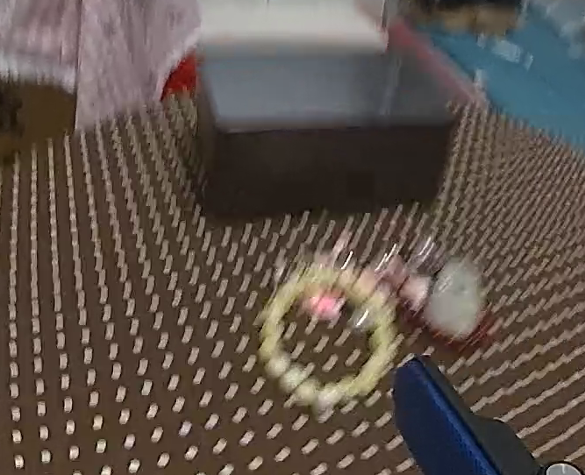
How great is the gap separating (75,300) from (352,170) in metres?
0.165

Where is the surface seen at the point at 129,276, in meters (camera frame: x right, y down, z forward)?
(-0.084, 0.021, 0.271)

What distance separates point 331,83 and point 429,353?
0.161m

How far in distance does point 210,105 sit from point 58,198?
11.3cm

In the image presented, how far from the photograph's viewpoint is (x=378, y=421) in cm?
22.6

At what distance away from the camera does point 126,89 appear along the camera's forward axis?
821 mm

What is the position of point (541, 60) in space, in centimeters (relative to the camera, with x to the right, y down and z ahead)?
(72.2, -47.6, 136.1)

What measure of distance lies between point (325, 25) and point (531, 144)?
3.733 feet

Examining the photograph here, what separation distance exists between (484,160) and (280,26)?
1131mm

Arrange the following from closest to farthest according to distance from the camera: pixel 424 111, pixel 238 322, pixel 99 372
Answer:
1. pixel 99 372
2. pixel 238 322
3. pixel 424 111

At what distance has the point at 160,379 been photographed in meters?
0.228

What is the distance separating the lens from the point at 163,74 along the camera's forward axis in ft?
3.856

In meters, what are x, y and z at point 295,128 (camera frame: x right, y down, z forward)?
(0.002, -0.056, 0.276)

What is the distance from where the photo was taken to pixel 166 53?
47.32 inches

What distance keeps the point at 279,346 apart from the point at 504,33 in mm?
1517

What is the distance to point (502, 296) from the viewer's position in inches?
11.43

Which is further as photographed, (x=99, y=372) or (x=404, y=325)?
(x=404, y=325)

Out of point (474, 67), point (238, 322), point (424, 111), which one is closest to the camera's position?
point (238, 322)

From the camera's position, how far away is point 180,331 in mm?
249

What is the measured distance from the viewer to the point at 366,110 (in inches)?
11.24

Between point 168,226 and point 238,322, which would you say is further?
point 168,226

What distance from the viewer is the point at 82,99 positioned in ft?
2.434

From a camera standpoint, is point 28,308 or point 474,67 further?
point 474,67
